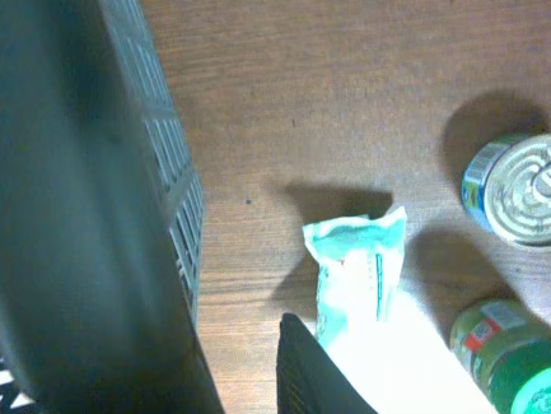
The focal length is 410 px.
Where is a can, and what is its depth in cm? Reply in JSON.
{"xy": [535, 177], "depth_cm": 26.5}
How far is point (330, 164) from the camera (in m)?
0.306
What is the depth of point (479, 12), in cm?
27.9
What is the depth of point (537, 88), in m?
0.284
